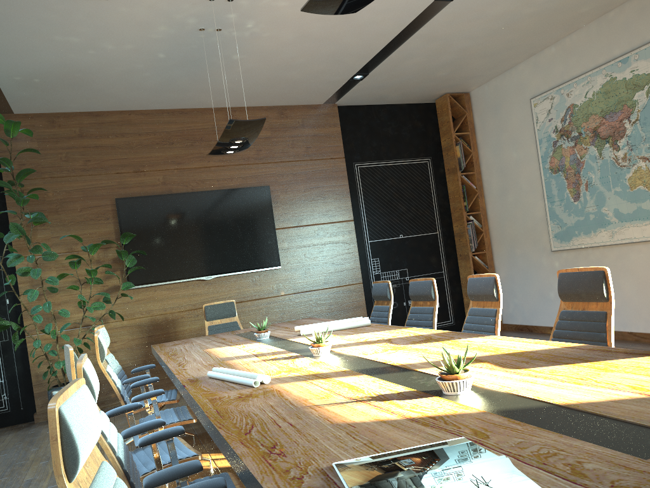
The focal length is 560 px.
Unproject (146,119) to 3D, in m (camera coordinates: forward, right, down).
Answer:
(7.34, -2.33, -1.96)

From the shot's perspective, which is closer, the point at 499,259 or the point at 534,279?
the point at 534,279

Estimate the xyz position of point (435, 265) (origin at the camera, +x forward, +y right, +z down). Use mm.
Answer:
(8884, 1750, -65)

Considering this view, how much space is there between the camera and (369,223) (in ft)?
27.9

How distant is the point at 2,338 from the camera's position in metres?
6.73

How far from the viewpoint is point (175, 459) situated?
8.83ft

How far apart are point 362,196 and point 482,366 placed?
6.14 m

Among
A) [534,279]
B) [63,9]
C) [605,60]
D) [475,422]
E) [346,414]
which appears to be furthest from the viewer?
[534,279]

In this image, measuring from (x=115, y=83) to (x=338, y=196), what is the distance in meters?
3.35

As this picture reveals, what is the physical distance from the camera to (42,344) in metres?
6.79

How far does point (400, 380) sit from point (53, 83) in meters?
5.42

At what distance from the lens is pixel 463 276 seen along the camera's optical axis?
8.76m

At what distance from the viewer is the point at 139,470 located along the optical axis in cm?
301

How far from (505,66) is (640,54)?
1995mm

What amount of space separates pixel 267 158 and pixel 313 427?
20.8 feet

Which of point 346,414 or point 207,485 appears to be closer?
point 207,485

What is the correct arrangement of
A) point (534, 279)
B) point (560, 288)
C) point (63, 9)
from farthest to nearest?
point (534, 279)
point (63, 9)
point (560, 288)

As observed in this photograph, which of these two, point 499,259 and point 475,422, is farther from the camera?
point 499,259

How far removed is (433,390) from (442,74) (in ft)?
20.8

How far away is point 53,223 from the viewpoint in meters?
6.90

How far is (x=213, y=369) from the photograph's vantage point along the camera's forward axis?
3.32m

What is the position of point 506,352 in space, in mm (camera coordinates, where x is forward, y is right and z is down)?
(2782, 896, 410)

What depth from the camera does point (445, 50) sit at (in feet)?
22.1
